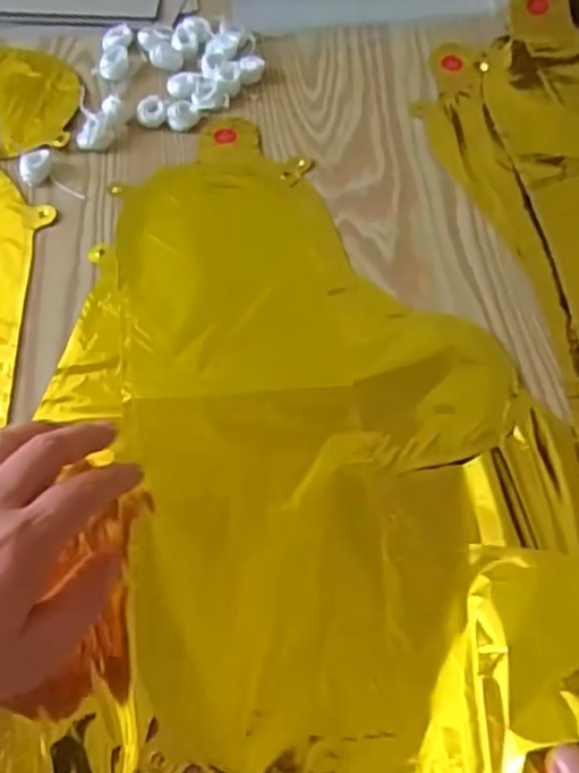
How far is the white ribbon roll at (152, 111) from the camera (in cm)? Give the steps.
Opposite edges: (152, 95), (152, 128)
True size ≈ 2.3 cm
Size in the image = 128 − 95 = 33 px
Focal length ≈ 700 px
Depth = focal length × true size / size in the image = 700 × 2.3 / 33 = 48.8 cm
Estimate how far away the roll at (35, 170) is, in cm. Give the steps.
Opposite edges: (35, 149), (35, 187)
True size ≈ 2.5 cm
Size in the image = 187 − 149 = 38 px
Depth = focal length × true size / size in the image = 700 × 2.5 / 38 = 46.1 cm
